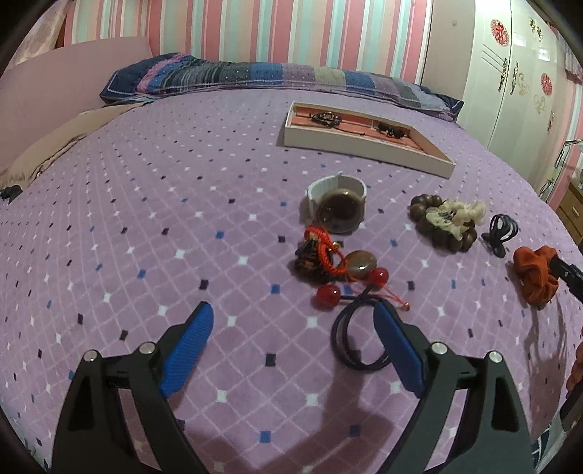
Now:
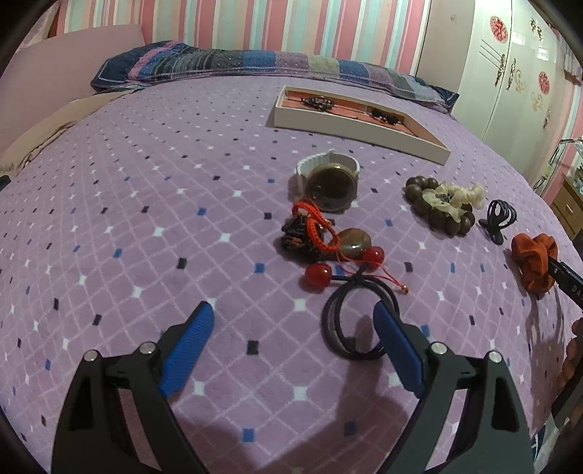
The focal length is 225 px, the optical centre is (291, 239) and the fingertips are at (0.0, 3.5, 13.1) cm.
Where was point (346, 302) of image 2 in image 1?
[354, 319]
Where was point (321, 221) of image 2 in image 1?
[331, 246]
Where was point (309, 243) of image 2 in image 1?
[320, 267]
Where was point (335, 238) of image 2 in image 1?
[344, 261]
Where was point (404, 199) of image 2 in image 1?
[409, 218]
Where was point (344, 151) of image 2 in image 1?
[352, 172]
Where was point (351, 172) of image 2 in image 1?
[358, 197]
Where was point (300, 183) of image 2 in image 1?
[310, 207]
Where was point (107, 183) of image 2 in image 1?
[125, 203]
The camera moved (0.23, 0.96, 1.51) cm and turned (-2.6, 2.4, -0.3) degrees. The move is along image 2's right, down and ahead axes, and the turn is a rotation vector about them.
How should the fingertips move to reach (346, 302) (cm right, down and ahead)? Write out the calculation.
Same point in image 1: (354, 319)
Lens distortion: small
With the camera's turn undone = (354, 319) rotated by (2.6, -2.4, 0.3) degrees = (343, 307)
Parallax in y = 307 - 302 = 5 px, too small to triangulate
Depth ≈ 12.7 cm
Right of the camera ≈ 3.3 cm
Down from the camera ≈ 3.8 cm
From the fingertips = (right, down, depth) - fingertips = (3.3, 3.8, 12.7) - (0.0, 3.5, 13.1) = (3.3, 0.3, -0.4) cm
Would closing now pinch that exact spot? maybe
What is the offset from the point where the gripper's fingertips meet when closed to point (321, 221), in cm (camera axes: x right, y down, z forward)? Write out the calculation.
Same point in image 1: (331, 246)
Lens distortion: small
With the camera's turn undone = (331, 246) rotated by (2.6, -2.4, 0.3) degrees = (321, 236)
Parallax in y = 236 - 221 = 15 px
Pixels from centre = 236 - 239 = -3 px
Depth = (focal length * move down - pixels from centre * move ahead) / parallax = (225 * 0.96 - (-3) * 1.51) / 15 = (216 - (-4.53)) / 15 = 220.53 / 15 = 14.7 cm
Right of the camera = (x - centre x) * depth / focal length = (321 - 291) * 14.7 / 225 = 2.0 cm
Down from the camera = (y - centre y) * depth / focal length = (221 - 239) * 14.7 / 225 = -1.2 cm
From the fingertips = (right, down, depth) - fingertips = (2.0, -1.2, 14.7) - (0.0, 3.5, 13.1) = (2.0, -4.7, 1.6) cm
Would closing now pinch that exact spot? no
